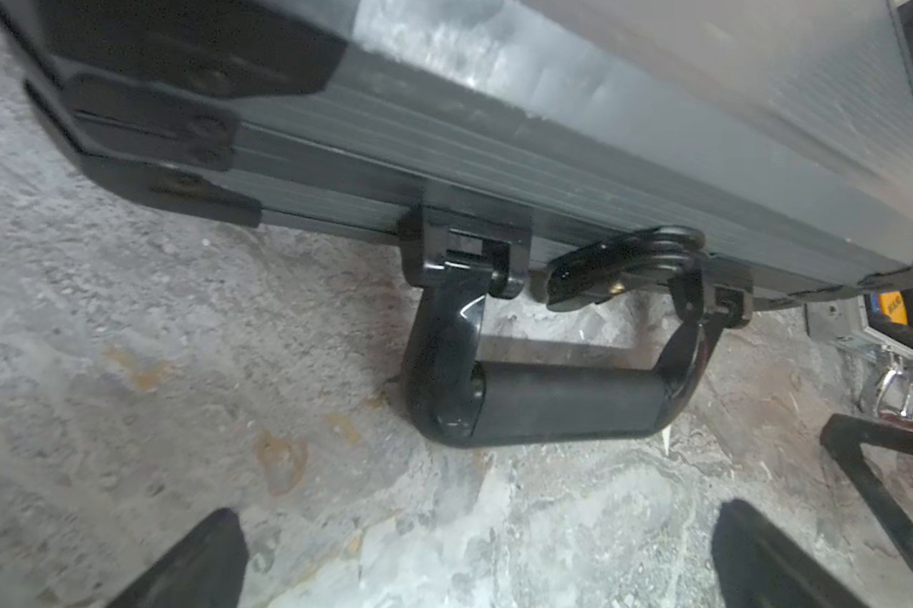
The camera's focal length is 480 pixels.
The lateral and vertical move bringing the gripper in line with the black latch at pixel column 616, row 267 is 4.3 cm to the right and 1.5 cm up.
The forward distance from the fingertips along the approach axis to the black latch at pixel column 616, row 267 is 7.3 cm.
